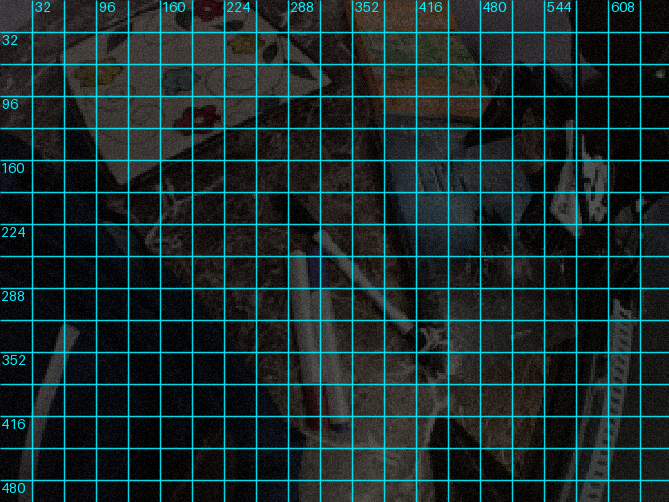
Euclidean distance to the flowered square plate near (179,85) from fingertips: 29.7 centimetres.
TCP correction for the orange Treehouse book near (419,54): 9.4 centimetres to the right, 14.4 centimetres up.
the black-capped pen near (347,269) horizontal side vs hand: Right.
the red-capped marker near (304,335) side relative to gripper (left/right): Left.
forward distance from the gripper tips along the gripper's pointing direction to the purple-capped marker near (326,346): 11.5 centimetres.
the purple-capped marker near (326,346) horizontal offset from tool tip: 0.2 centimetres to the left.
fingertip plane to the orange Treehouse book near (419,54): 32.7 centimetres.
